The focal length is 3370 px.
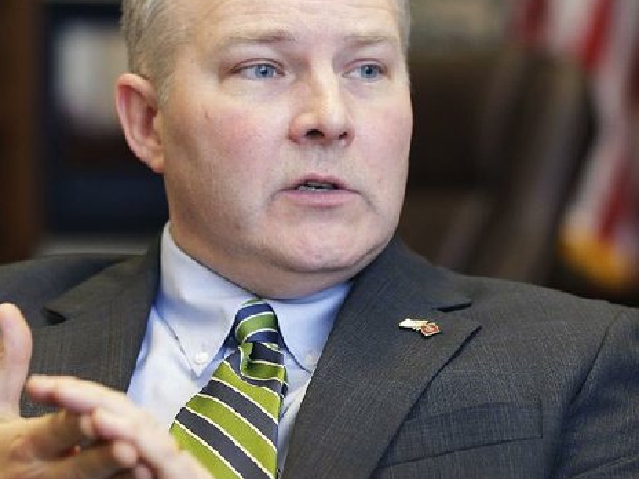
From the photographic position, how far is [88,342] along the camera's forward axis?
402 centimetres

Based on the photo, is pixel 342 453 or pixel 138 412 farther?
pixel 342 453

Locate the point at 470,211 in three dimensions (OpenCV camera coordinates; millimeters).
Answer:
(295, -55, 6600)

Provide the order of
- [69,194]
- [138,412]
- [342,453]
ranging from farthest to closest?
[69,194]
[342,453]
[138,412]

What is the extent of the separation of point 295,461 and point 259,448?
0.09 metres

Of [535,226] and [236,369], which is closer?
[236,369]

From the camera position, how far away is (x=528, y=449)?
140 inches

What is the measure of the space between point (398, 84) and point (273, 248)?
0.31 m

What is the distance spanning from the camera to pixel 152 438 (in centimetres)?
294

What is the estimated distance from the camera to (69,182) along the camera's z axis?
1021 cm

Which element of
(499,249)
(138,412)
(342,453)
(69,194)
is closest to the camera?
(138,412)

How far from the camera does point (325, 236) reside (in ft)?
12.8

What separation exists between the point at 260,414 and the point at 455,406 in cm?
23

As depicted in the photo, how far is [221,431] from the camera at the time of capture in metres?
3.67

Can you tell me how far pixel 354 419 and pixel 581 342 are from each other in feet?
0.94

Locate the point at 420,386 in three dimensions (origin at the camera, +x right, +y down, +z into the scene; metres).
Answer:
(0.11, 0.16, 3.68)

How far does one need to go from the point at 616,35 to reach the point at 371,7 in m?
5.50

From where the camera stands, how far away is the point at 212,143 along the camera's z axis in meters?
4.03

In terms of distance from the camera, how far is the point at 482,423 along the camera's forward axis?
3603 millimetres

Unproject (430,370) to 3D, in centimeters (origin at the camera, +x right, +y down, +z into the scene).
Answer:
(12, 14, 371)

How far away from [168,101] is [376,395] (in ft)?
2.20

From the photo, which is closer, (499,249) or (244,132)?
(244,132)

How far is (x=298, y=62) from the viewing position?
4.00 metres
